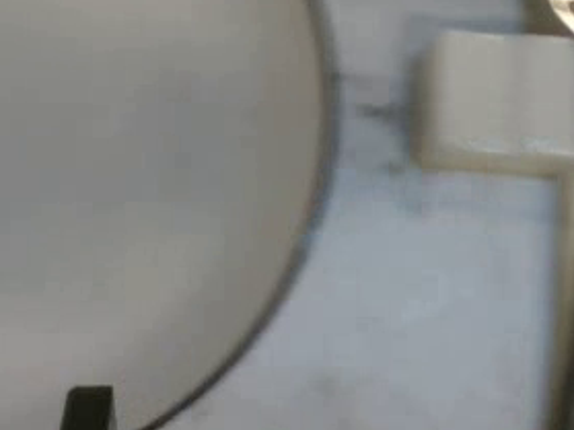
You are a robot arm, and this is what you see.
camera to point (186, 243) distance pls 0.303m
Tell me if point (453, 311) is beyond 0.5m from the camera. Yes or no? no
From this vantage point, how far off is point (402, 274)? 0.313m
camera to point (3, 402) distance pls 0.292m
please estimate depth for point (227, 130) 0.307m
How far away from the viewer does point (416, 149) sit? 0.316m
